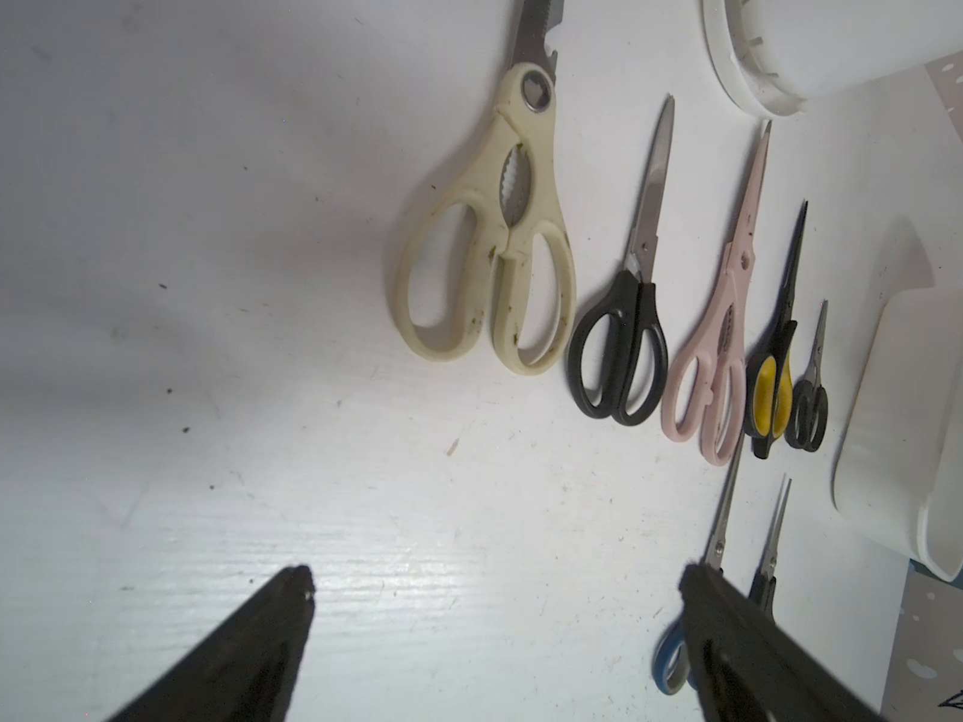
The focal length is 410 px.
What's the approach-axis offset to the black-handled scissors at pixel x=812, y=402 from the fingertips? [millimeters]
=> Approximately 216 mm
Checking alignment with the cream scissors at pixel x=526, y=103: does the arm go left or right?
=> Right
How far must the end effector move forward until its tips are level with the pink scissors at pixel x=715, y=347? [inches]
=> Approximately 7 in
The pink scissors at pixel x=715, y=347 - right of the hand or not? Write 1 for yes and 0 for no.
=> 1
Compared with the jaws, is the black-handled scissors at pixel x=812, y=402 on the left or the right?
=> Right
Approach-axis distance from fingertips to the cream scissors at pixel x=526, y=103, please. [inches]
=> Approximately 5 in
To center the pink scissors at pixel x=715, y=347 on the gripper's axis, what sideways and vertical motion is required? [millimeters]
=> Right by 136 mm and down by 23 mm
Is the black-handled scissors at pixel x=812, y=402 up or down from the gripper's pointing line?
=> Down
